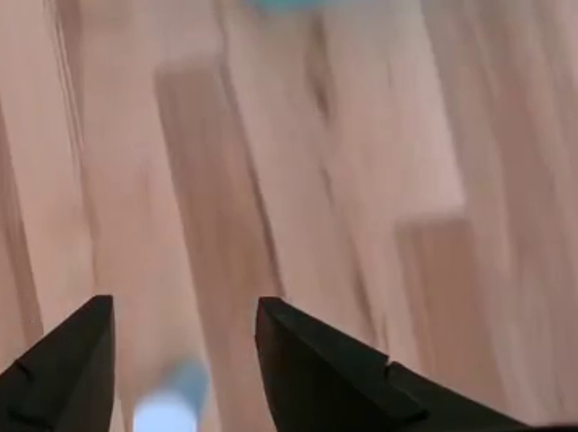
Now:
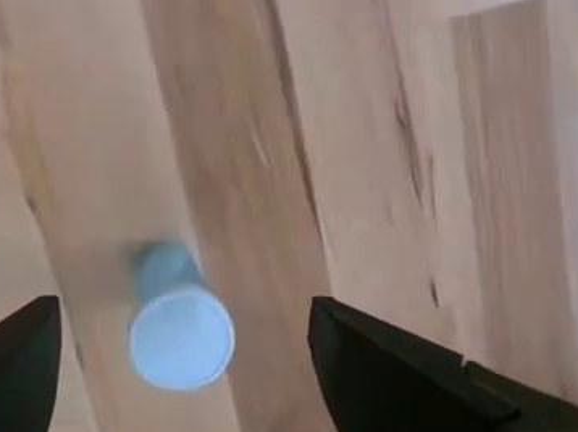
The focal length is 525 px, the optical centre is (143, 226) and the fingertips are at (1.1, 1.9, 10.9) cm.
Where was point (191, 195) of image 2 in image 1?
[205, 329]
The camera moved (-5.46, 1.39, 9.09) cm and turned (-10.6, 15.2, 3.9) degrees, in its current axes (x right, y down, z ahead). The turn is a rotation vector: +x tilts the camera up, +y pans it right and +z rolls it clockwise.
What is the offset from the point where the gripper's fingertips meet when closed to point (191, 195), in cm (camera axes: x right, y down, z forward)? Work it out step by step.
Same point in image 1: (205, 329)
Lens distortion: small
With the camera's turn undone = (205, 329) rotated by (10.6, -15.2, -3.9) degrees = (68, 231)
Shift in x = 68 - 191 = -123 px
Pixels from centre = 68 - 143 = -75 px
Depth = (focal length × move right - pixels from centre × move ahead) / shift = (525 × (-5.46) - (-75) × 9.09) / (-123) = (-2866.5 - (-681.75)) / (-123) = -2184.75 / (-123) = 17.8 cm
Right of the camera = (x - centre x) × depth / focal length = (191 - 143) × 17.8 / 525 = 1.6 cm
Down from the camera = (y - centre y) × depth / focal length = (195 - 226) × 17.8 / 525 = -1.1 cm
Offset = (right, down, depth) - fingertips = (1.6, -1.1, 17.8) - (1.1, 1.9, 10.9) = (0.5, -3.0, 6.9) cm
Between the fingers? no
